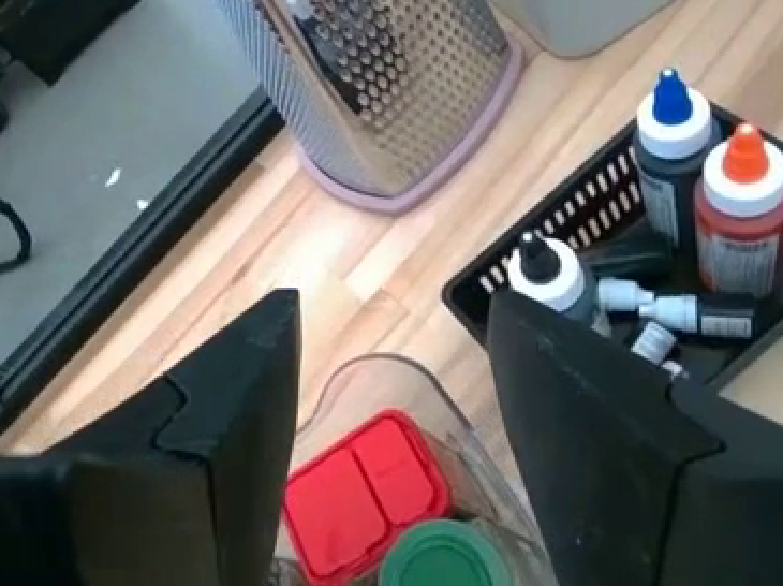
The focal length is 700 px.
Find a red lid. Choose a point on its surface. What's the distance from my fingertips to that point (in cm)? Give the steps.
Where the fingertips would meet: at (400, 328), depth ≈ 11.0 cm
Red lid: at (370, 488), depth ≈ 27.1 cm
Forward = object depth − fingertip depth = 27.1 − 11.0 = 16.1 cm
Right of the fingertips ≈ 0.3 cm
Down from the fingertips ≈ 9.1 cm
Distance = √(forward² + right² + down²) = √(16.1² + 0.3² + 9.1²) = 18.5 cm
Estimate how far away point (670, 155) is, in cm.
28.4
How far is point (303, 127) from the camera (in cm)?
41.7
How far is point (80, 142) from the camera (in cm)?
211.0
